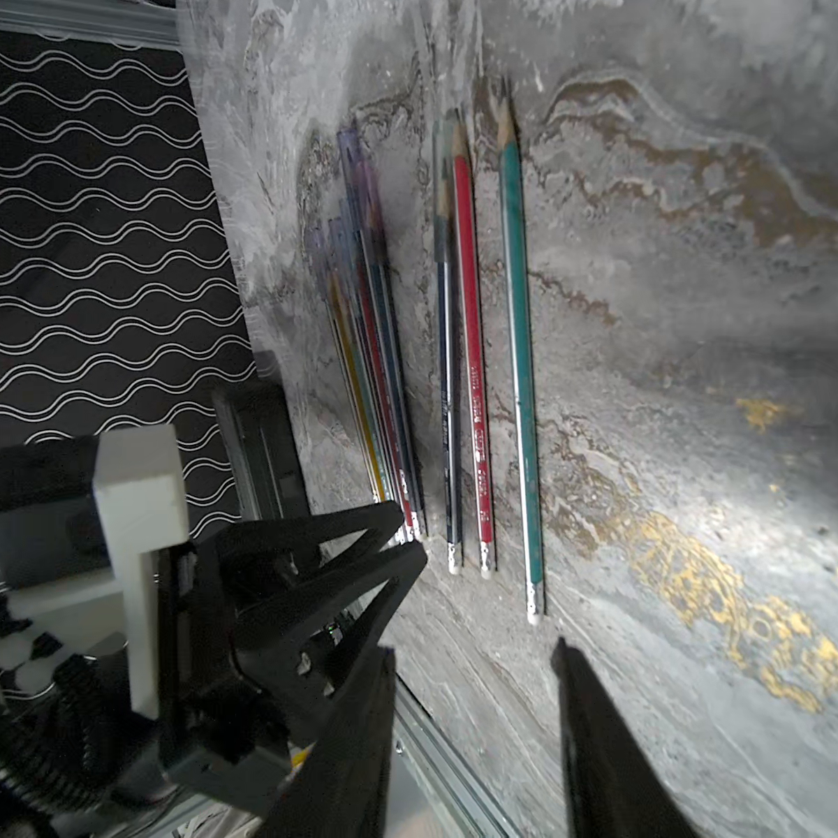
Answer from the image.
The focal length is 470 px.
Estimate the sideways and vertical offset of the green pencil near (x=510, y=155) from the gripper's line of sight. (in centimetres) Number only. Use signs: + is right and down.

0.8, -8.9

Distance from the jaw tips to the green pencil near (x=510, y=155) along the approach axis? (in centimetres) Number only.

10.4

